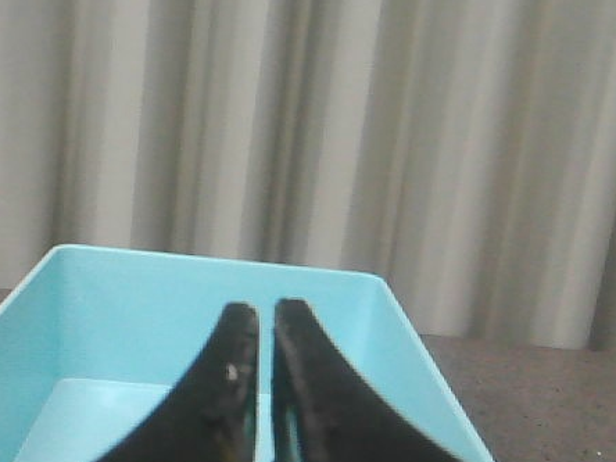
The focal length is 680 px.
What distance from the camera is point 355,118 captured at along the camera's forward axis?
2.135 ft

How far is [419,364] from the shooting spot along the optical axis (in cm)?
39.3

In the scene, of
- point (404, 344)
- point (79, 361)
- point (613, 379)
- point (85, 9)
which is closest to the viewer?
point (404, 344)

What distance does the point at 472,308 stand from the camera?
2.394 feet

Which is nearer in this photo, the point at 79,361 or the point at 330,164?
the point at 79,361

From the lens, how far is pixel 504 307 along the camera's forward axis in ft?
2.43

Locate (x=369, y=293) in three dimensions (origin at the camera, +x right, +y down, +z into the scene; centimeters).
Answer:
(4.5, 4.6, 51.0)

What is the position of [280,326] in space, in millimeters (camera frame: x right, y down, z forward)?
(-4, 14, 101)

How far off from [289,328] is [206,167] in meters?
0.59

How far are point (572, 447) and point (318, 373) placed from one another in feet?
1.70

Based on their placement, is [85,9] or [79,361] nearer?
[79,361]

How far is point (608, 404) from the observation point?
633 mm

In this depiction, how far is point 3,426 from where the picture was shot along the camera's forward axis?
1.242 feet

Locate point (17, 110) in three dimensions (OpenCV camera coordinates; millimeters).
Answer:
(-267, -111, 610)

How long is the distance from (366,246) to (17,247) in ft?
1.13

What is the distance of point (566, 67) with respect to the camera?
683 mm

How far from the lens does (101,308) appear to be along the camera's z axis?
1.615 feet

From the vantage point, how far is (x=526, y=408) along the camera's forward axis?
1.958 ft

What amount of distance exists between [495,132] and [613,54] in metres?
0.13

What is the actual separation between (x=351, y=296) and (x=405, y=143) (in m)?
0.24

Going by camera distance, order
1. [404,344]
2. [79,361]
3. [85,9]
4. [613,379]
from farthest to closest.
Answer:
[613,379]
[85,9]
[79,361]
[404,344]

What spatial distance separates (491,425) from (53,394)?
33.0 centimetres
